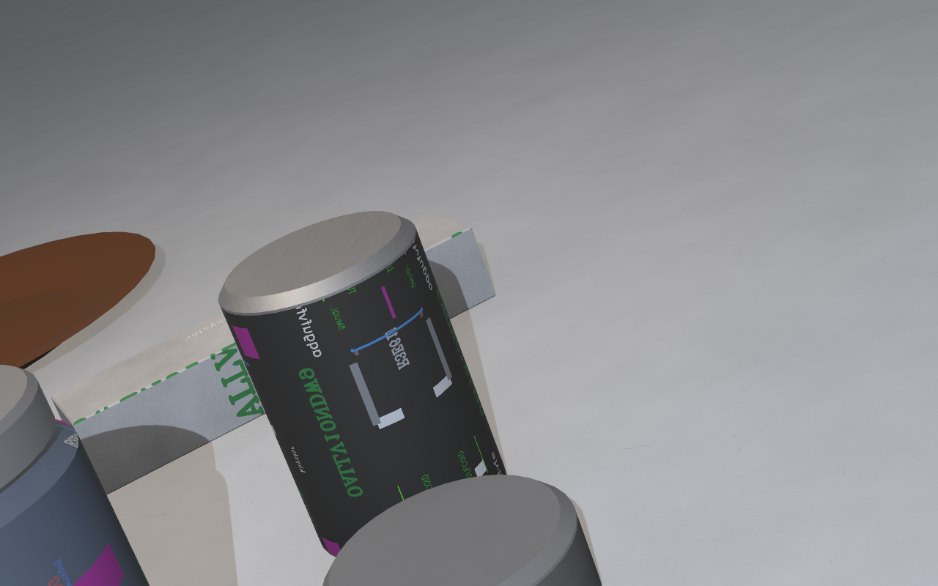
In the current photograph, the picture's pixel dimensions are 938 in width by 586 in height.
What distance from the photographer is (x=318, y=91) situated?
1.328 meters

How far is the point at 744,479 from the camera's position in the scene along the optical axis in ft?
1.847

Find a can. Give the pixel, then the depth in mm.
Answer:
(357,368), 558 mm

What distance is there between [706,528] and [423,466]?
101 mm

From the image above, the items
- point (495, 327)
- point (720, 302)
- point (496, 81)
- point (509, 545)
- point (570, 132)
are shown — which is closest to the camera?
point (509, 545)

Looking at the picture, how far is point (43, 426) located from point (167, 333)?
493 millimetres

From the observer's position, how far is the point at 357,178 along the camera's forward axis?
3.474 ft

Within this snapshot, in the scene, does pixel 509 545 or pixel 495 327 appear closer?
pixel 509 545

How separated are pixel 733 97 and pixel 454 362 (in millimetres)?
423

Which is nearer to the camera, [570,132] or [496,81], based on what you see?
[570,132]

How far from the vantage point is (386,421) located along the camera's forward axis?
566 mm

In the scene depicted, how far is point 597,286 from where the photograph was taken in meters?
0.762

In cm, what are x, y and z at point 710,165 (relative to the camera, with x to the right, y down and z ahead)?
(12.6, -6.6, 86.0)

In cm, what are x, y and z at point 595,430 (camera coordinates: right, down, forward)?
(4.8, 5.3, 63.2)

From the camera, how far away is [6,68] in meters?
2.014

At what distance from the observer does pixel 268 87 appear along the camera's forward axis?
55.29 inches

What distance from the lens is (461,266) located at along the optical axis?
0.782 meters

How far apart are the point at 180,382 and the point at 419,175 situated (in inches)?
12.67
